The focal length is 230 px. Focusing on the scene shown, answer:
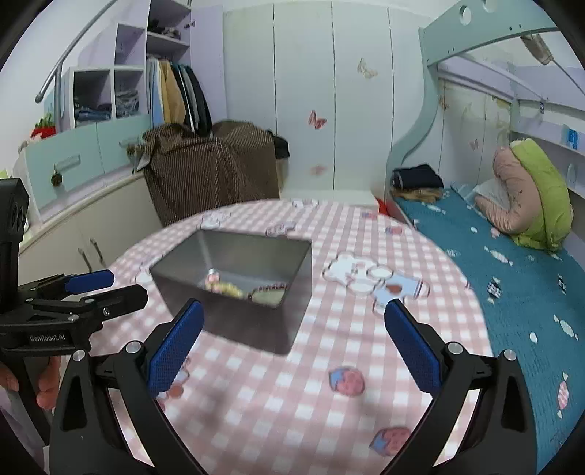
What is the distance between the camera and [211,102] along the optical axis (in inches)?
50.51

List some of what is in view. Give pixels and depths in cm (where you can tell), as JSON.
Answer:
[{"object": "brown dotted cover", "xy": [208, 168], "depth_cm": 82.6}, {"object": "grey metal tin", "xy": [251, 321], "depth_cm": 16.5}, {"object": "bed", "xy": [512, 292]}]

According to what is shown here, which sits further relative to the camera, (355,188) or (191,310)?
(355,188)

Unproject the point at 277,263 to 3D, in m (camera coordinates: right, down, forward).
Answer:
(-0.017, 0.028, 0.249)

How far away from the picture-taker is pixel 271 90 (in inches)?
50.19

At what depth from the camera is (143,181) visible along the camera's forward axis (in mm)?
868

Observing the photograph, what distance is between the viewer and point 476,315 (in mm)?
181

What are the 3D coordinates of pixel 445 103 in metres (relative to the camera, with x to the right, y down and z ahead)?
(1.064, -0.936, 1.092)

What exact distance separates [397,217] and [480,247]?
54.0 cm

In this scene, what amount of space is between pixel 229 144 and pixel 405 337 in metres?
0.884

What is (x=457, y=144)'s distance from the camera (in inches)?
47.72

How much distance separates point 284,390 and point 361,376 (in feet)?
0.210

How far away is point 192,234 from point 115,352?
0.172 m

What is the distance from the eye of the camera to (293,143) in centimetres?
144.8

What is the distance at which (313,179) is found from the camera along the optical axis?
5.107ft

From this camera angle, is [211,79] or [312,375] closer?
[312,375]

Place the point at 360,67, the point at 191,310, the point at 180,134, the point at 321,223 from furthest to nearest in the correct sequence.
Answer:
the point at 360,67 > the point at 180,134 > the point at 321,223 > the point at 191,310

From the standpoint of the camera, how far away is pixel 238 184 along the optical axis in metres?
0.843
